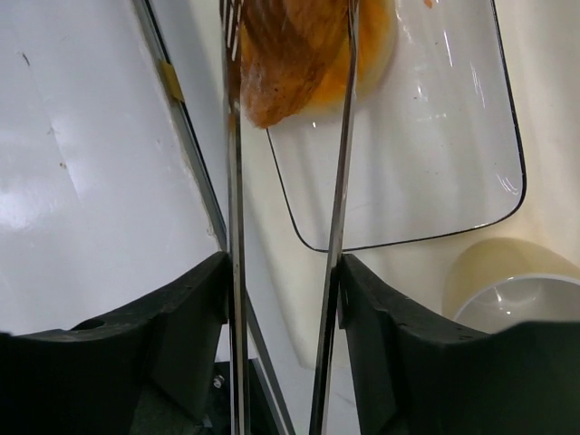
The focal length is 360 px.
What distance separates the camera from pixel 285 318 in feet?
1.045

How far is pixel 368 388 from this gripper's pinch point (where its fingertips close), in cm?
6.7

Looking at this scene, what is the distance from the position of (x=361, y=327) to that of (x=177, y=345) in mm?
51

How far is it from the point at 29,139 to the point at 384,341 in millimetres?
452

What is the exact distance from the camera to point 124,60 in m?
0.319

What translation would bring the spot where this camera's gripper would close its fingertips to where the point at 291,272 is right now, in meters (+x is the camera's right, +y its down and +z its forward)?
(0.000, 0.030, 0.153)

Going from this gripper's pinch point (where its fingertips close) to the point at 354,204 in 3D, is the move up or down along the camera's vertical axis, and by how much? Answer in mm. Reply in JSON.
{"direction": "up", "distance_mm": 27}

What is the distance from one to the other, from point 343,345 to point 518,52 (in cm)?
24.6

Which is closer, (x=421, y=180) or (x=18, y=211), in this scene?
(x=421, y=180)

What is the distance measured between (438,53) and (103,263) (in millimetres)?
374

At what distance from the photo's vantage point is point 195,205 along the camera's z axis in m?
0.326

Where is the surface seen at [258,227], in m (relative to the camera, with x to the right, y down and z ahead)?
(-0.034, 0.011, 0.308)

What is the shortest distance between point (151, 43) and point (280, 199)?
7.08 inches

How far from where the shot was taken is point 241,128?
0.289 meters

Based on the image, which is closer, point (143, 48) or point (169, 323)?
point (169, 323)

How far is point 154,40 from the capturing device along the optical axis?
1.015ft

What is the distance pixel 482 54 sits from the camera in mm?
218

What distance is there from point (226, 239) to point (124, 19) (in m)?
0.214

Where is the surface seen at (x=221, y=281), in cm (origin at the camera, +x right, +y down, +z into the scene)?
(-2.9, 2.5, 13.5)

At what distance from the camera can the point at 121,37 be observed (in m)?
0.315

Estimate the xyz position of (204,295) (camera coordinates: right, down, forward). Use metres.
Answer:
(-0.030, 0.026, 0.113)

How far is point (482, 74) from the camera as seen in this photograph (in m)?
0.220

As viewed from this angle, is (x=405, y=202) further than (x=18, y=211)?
No

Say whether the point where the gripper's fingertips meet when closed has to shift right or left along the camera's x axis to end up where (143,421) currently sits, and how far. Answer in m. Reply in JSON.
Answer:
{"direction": "left", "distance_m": 0.027}

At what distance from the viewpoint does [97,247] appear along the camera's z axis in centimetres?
38.2

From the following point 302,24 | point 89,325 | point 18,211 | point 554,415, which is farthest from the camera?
point 18,211

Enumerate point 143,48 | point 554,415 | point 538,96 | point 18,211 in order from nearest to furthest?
point 554,415, point 538,96, point 143,48, point 18,211
